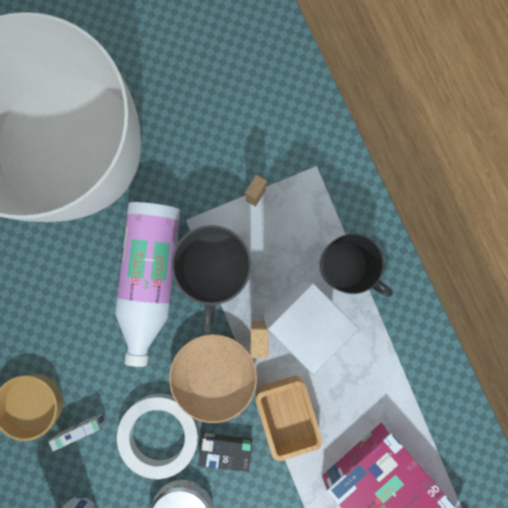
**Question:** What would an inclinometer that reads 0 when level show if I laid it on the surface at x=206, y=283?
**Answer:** 0 degrees

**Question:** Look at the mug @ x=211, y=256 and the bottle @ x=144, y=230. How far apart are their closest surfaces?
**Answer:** 0.2 inches

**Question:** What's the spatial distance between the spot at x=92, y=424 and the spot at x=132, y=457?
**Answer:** 2.9 inches

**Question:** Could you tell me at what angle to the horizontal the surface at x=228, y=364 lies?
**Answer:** 0 degrees

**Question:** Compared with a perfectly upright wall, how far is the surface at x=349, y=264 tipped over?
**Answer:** 90 degrees

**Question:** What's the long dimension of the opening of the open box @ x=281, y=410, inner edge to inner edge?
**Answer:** 3.2 inches

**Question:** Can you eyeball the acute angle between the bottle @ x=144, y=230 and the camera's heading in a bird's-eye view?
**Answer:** 6 degrees

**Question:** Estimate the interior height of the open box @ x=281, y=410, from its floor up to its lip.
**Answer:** 1.4 inches

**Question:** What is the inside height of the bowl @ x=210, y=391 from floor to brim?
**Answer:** 1.3 inches

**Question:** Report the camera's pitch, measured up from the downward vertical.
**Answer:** 2 degrees

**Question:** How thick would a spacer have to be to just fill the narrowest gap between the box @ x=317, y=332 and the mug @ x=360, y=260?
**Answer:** 0.9 inches

